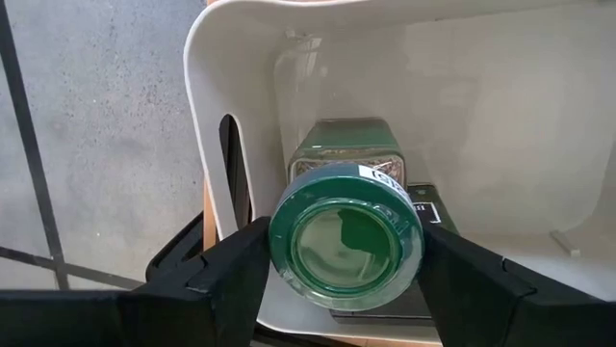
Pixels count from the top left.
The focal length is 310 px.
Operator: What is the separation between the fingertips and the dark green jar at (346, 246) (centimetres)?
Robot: 2 centimetres
